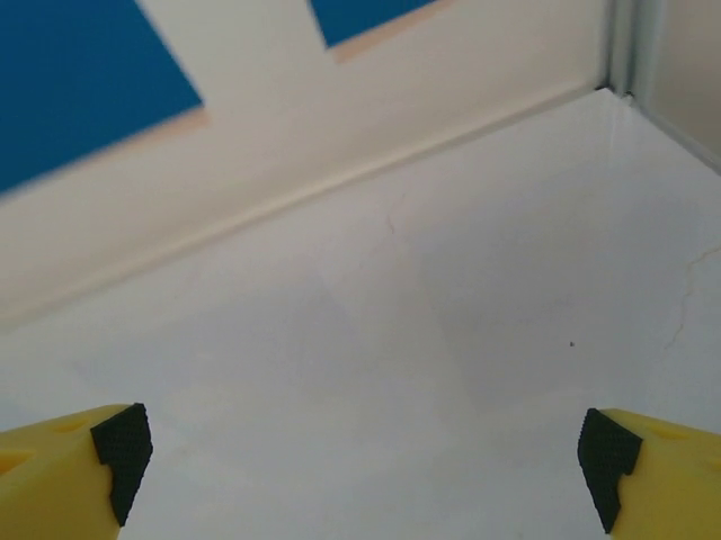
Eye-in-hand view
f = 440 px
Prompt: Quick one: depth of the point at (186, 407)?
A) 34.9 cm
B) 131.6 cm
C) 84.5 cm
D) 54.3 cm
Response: A

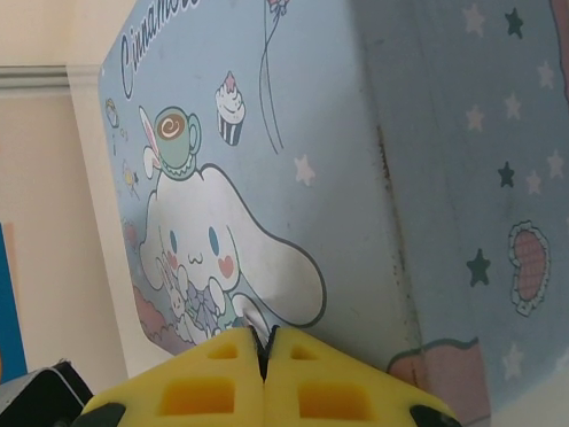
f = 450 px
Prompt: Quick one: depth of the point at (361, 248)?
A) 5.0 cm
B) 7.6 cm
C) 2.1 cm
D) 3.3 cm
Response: B

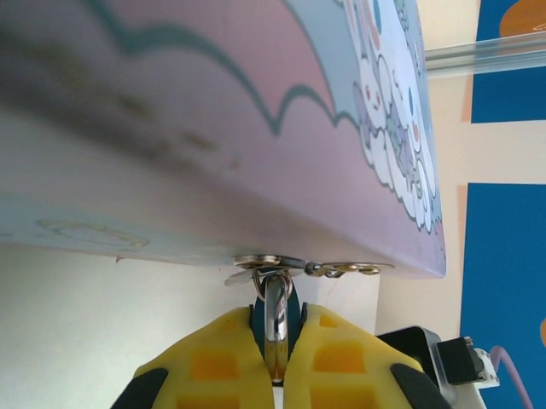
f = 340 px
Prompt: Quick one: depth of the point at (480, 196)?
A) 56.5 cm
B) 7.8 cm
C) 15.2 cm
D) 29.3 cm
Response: A

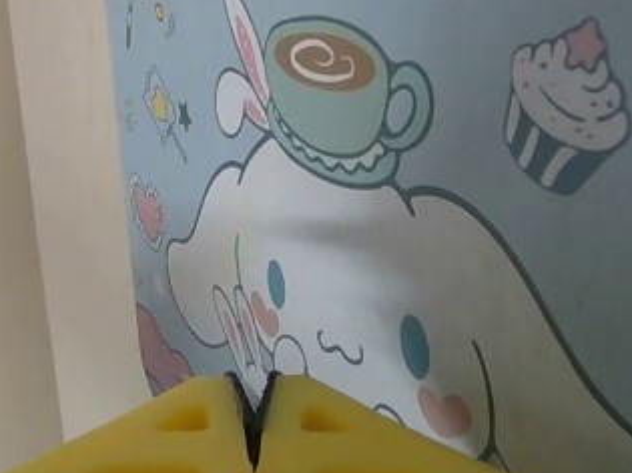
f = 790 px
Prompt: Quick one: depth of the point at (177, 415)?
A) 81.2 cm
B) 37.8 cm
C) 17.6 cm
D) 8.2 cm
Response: D

